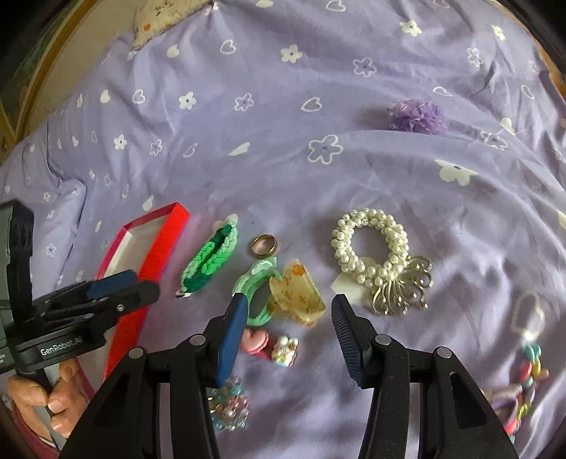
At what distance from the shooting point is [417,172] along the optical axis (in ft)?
0.544

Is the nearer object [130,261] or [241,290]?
[241,290]

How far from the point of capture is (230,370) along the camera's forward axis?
0.247 ft

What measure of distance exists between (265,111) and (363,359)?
395 millimetres

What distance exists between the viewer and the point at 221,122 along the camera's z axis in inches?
14.59

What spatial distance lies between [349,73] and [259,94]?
178 millimetres

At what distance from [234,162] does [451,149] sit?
278 millimetres

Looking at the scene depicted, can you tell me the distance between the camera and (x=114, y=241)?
325mm

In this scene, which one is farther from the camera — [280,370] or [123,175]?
[123,175]

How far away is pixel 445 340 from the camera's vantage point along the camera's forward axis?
9.4 cm

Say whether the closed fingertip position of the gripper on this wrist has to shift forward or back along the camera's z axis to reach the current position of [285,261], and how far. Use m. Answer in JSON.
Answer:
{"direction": "forward", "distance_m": 0.046}

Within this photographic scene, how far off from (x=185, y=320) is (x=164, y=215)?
7.15 inches

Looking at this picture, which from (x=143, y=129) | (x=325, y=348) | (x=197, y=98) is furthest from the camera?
(x=143, y=129)

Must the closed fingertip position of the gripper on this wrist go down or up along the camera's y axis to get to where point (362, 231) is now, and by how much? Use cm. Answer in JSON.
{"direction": "up", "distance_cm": 4.5}

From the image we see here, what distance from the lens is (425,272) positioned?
0.124 meters

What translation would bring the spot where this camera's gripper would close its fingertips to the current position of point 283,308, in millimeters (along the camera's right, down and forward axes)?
(-4, 5, 3)

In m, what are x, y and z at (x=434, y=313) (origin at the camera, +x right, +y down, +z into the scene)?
(0.092, 0.044, 0.108)

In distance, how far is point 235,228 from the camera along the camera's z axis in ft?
0.677

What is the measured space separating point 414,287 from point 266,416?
128mm

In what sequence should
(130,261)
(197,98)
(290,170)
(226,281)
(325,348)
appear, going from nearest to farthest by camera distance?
(325,348), (226,281), (290,170), (130,261), (197,98)

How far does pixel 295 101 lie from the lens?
0.325 m

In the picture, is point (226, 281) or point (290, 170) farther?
point (290, 170)

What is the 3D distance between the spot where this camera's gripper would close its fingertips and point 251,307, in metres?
0.039

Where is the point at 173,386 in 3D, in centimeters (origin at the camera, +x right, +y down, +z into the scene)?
(-3.6, 4.6, 5.1)

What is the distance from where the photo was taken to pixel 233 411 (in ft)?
0.363

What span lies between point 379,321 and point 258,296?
87 millimetres

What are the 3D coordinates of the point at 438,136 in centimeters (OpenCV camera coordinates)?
(17.2, -12.0, 18.1)
